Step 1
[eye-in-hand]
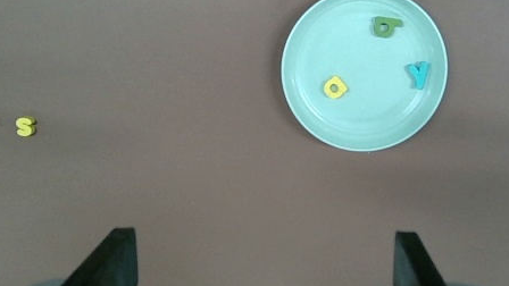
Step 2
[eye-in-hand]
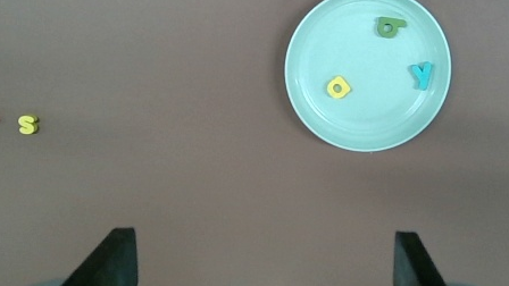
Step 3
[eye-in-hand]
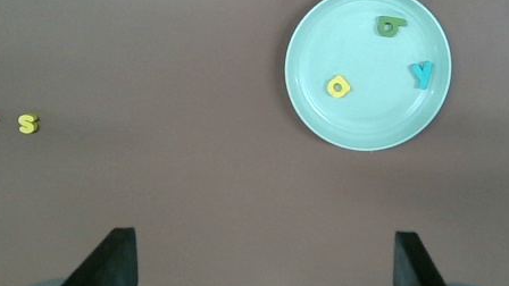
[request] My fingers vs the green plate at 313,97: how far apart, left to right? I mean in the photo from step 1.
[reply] Right by 33 mm.
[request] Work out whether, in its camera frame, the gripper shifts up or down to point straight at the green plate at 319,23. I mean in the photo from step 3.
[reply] Up.
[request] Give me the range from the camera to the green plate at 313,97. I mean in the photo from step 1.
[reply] 550 mm.
